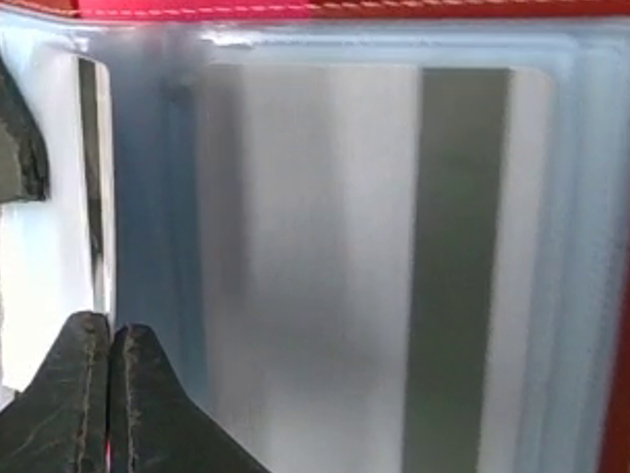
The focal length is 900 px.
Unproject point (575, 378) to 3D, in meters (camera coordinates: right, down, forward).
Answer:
(0.039, 0.022, 0.151)

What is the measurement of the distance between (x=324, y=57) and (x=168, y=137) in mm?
32

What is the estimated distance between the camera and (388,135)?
148 millimetres

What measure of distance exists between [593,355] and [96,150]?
0.286ft

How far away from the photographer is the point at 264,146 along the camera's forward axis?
15.7 centimetres

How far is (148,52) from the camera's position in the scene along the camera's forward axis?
15.7 cm

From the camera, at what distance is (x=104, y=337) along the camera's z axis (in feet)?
0.408

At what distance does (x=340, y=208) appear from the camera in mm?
155

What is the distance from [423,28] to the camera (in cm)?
14.2

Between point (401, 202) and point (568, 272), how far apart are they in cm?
2.7

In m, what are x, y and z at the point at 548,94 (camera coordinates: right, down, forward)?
(0.032, -0.021, 0.138)

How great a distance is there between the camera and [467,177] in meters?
0.145

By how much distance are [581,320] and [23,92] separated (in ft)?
0.368

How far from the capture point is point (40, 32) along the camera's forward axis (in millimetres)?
169

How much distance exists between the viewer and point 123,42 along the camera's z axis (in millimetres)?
157

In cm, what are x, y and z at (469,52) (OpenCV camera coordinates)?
(2.2, -2.7, 14.1)
